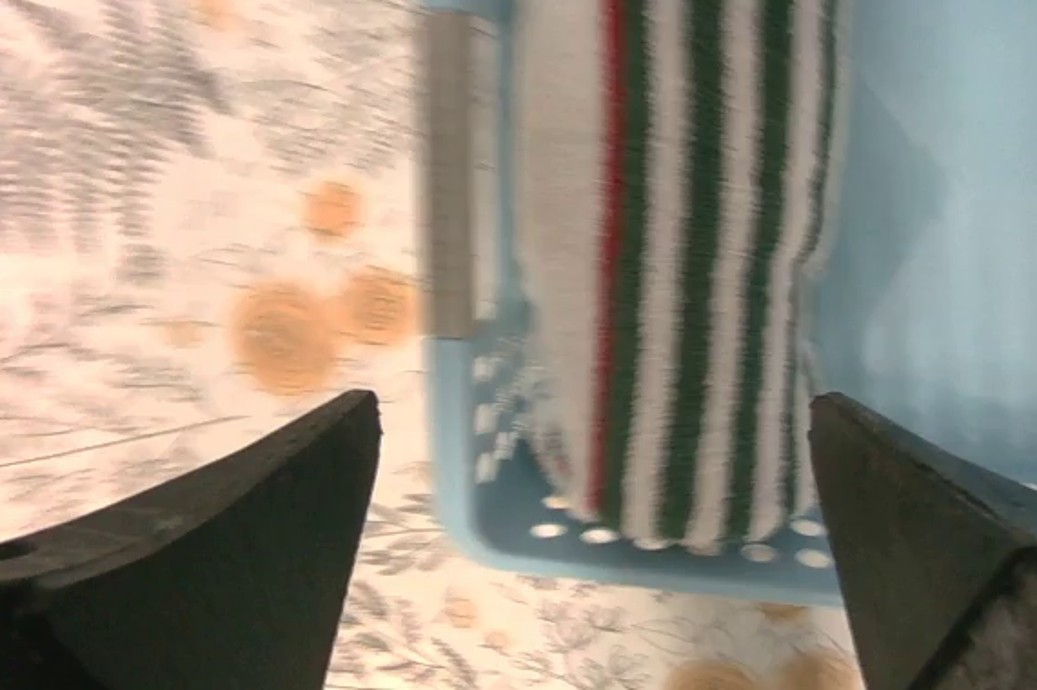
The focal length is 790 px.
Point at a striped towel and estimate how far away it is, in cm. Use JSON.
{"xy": [683, 9], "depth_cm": 17.5}
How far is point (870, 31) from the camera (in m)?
0.242
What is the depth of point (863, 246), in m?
0.257
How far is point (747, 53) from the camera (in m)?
0.176
